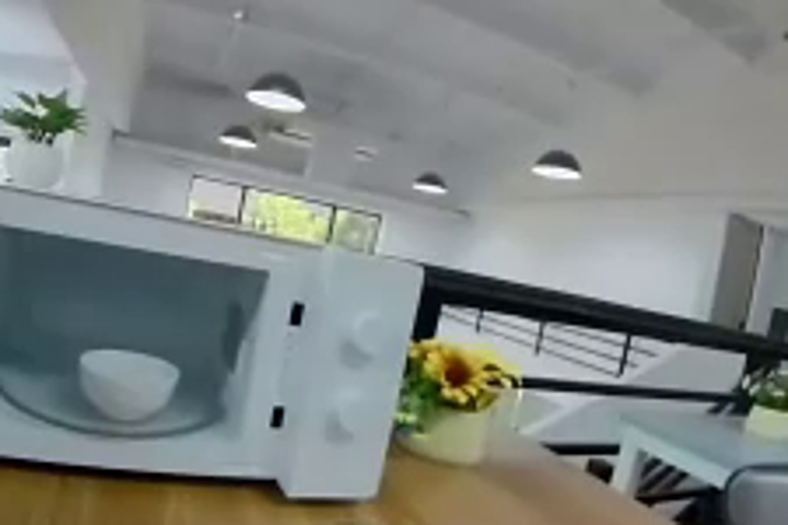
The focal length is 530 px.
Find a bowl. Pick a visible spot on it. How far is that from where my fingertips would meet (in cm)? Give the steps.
Where the fingertips would meet: at (368, 524), depth ~ 11.0 cm
Bowl: at (127, 383), depth ~ 47.3 cm
Ahead = object depth - fingertip depth = 47.3 - 11.0 = 36.3 cm
Right of the fingertips ~ -20.0 cm
Down from the fingertips ~ 4.2 cm
Distance = sqrt(ahead**2 + right**2 + down**2) = sqrt(36.3**2 + (-20.0)**2 + 4.2**2) = 41.7 cm
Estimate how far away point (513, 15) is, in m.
4.166
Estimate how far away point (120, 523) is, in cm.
39.5
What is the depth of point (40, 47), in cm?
396.2
